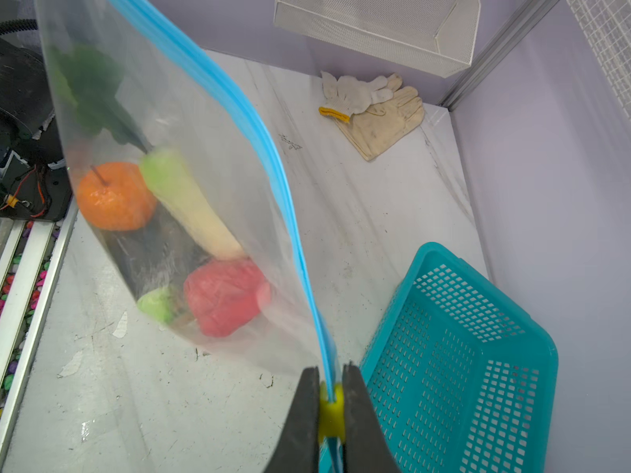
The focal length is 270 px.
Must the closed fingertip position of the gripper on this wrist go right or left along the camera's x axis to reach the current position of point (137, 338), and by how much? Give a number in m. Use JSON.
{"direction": "left", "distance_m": 0.230}

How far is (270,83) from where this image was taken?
538 millimetres

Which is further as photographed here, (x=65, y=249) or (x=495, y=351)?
(x=495, y=351)

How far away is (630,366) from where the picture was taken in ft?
1.128

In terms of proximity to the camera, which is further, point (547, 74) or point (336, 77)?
point (336, 77)

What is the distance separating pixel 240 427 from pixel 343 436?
344 mm

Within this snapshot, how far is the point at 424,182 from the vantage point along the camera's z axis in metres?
0.565

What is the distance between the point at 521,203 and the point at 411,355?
0.354 meters

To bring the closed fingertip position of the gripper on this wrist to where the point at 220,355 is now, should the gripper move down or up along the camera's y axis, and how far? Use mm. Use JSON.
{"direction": "down", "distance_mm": 101}

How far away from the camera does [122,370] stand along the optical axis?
34.1cm

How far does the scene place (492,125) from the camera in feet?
1.891

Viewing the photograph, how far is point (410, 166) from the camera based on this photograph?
1.863 ft

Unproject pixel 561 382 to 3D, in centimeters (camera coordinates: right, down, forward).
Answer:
(40.4, 22.4, 42.1)

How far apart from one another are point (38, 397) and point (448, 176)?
73.4 centimetres

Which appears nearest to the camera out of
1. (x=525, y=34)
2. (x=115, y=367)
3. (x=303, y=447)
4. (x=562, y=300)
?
(x=303, y=447)

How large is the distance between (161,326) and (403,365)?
0.361 m

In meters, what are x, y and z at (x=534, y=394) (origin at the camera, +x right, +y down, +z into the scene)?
(0.316, 0.213, 0.372)

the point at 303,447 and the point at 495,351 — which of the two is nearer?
the point at 303,447

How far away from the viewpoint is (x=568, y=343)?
1.360 feet

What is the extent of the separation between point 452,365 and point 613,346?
216 millimetres

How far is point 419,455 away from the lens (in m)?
0.394

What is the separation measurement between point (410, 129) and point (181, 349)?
0.589 m

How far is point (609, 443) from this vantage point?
0.362 metres

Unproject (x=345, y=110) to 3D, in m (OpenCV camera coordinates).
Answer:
(0.064, -0.247, 0.545)

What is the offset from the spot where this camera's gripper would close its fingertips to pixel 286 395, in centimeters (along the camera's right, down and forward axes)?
(-4.3, 15.8, 28.1)

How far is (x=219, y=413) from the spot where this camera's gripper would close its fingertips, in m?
0.328

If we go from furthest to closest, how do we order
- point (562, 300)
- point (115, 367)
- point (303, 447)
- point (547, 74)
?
point (547, 74)
point (562, 300)
point (115, 367)
point (303, 447)
